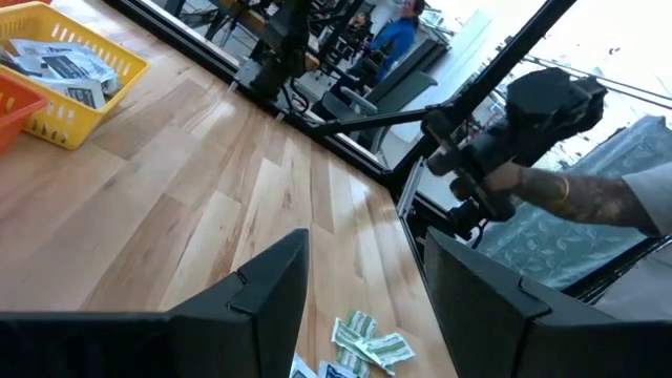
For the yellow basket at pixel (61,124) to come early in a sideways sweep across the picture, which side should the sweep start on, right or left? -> left
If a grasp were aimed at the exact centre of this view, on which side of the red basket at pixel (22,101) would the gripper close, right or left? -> right
